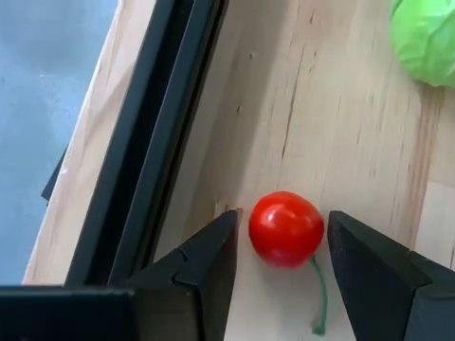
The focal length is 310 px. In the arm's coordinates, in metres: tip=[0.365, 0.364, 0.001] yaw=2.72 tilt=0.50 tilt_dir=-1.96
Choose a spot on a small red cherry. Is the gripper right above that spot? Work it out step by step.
Small red cherry: pixel (285, 228)
Spot straight below the gripper: (289, 226)
Offset right in the picture ≈ -0.002 m
Offset up in the picture ≈ -0.001 m
Picture right, in the arm's axes = (cos(yaw), sin(yaw)) = (cos(2.72), sin(2.72)) = (-0.912, 0.409)
Picture up, in the arm's axes = (-sin(yaw), cos(yaw)) = (-0.409, -0.912)
Move = offset right × picture right + offset up × picture up = -0.002 × (-0.912, 0.409) + (-0.001) × (-0.409, -0.912) = (0.002, 0.000) m
New position = tip + move = (0.365, 0.364) + (0.002, 0.000) = (0.367, 0.364) m
Length of the move = √(0.002² + 0.000²) = 0.002 m
Lined up (within 0.02 m)? 0.002 < 0.02, so yes
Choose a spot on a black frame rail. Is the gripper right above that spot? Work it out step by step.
Black frame rail: pixel (145, 142)
Spot straight below the gripper: (289, 226)
Offset right in the picture ≈ -0.048 m
Offset up in the picture ≈ 0.028 m
Picture right, in the arm's axes = (cos(yaw), sin(yaw)) = (cos(2.72), sin(2.72)) = (-0.912, 0.409)
Picture up, in the arm's axes = (-sin(yaw), cos(yaw)) = (-0.409, -0.912)
Move = offset right × picture right + offset up × picture up = -0.048 × (-0.912, 0.409) + 0.028 × (-0.409, -0.912) = (0.032, -0.045) m
New position = tip + move = (0.365, 0.364) + (0.032, -0.045) = (0.397, 0.319) m
Length of the move = √(0.032² + (-0.045)²) = 0.055 m
Lined up (within 0.02 m)? 0.055 ≥ 0.02, so no
